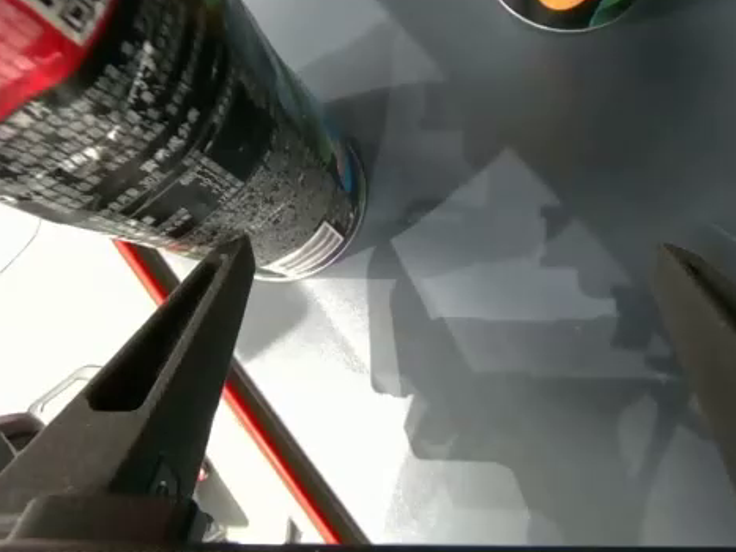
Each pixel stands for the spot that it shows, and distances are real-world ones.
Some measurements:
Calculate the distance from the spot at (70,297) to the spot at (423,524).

18.0 centimeters or so.

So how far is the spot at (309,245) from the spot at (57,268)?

Estimated: 13.1 centimeters.

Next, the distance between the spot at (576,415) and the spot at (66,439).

It comes to 17.7 centimeters.

